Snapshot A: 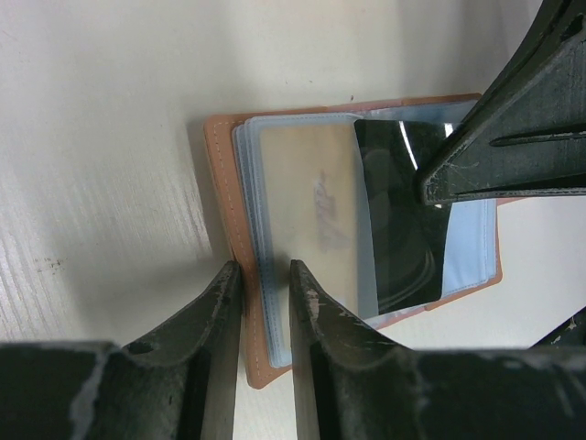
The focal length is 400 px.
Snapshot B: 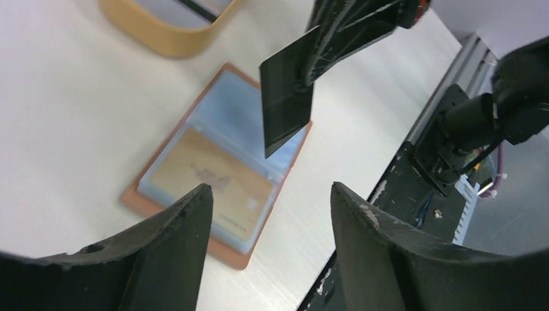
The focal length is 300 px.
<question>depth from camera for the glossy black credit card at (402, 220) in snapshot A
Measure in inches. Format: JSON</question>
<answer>{"result_in": 7.1}</answer>
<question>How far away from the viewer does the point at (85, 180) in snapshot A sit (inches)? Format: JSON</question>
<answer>{"result_in": 4.9}</answer>
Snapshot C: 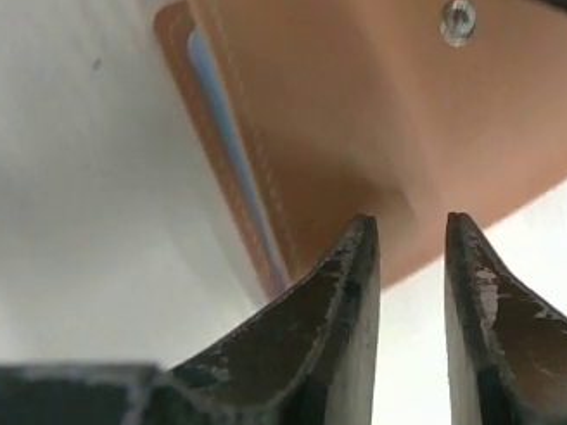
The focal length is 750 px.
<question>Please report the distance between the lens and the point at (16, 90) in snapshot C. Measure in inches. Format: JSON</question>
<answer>{"result_in": 5.6}</answer>
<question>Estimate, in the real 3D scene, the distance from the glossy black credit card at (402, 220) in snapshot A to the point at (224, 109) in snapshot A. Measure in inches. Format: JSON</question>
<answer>{"result_in": 3.6}</answer>
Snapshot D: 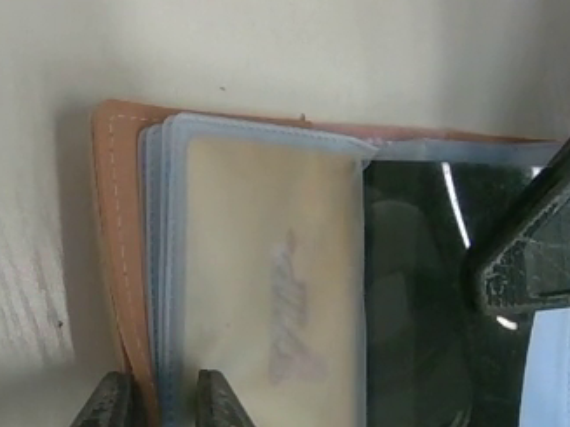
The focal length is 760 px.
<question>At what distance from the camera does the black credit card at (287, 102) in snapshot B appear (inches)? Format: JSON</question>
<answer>{"result_in": 7.8}</answer>
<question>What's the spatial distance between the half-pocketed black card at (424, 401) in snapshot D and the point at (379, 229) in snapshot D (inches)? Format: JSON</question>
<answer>{"result_in": 1.7}</answer>
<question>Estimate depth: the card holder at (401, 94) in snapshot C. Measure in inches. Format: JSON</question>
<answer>{"result_in": 5.9}</answer>
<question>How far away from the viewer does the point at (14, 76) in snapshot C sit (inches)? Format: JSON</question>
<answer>{"result_in": 5.6}</answer>
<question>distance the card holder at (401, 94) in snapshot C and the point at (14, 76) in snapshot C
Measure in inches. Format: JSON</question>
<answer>{"result_in": 2.8}</answer>
